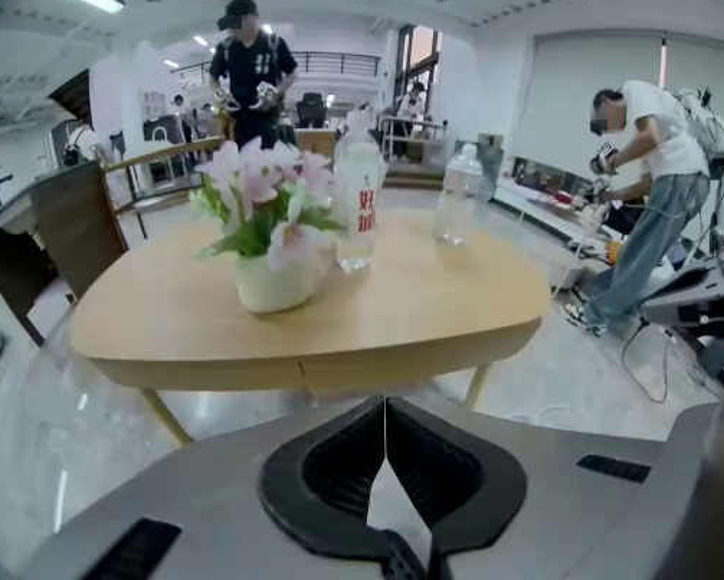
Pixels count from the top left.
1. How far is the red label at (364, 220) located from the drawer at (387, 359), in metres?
approx 0.188 m
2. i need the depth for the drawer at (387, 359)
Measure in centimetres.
It's about 24.8 cm away.
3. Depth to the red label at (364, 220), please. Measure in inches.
That's 11.8 in.
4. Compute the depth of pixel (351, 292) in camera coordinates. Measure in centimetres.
It's 30.9 cm away.
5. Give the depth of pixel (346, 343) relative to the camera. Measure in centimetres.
Its depth is about 23.8 cm.
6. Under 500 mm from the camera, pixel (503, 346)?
yes
